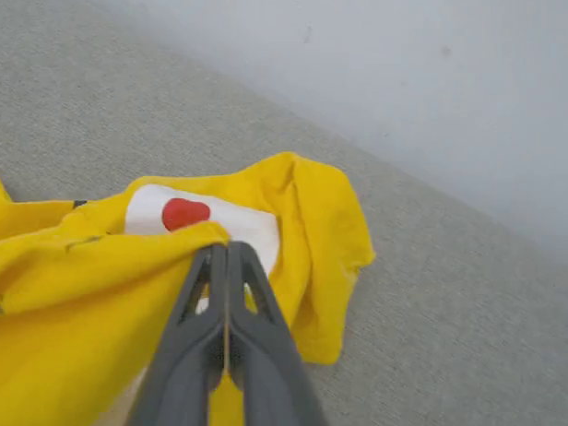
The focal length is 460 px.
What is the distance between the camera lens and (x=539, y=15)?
37.1cm

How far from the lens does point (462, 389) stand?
0.28 m

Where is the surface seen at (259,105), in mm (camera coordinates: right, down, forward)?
(-22, -93, 393)

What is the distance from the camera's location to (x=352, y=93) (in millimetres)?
489

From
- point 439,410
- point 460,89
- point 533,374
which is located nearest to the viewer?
point 439,410

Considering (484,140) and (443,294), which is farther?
(484,140)

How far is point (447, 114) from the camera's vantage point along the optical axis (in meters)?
0.47

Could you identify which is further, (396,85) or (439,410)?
(396,85)

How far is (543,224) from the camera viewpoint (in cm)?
52.1

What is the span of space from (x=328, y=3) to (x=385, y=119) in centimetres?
13.7

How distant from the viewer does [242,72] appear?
520 millimetres

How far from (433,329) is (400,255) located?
5.4 cm

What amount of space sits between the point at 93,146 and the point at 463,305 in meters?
0.27

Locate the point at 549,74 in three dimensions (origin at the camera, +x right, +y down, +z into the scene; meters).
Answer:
(0.222, -0.117, 0.403)

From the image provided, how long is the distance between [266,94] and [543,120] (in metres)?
0.28

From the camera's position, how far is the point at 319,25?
0.45 meters

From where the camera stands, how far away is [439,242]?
0.35m

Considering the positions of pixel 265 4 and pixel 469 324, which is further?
pixel 265 4

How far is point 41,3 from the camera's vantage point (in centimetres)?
39.1

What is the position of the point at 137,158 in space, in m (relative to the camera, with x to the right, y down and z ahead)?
(-0.101, -0.038, 0.304)

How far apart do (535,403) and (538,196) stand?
0.27 metres

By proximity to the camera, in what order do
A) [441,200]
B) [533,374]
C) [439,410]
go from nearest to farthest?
[439,410]
[533,374]
[441,200]

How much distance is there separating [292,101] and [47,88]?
0.28 metres
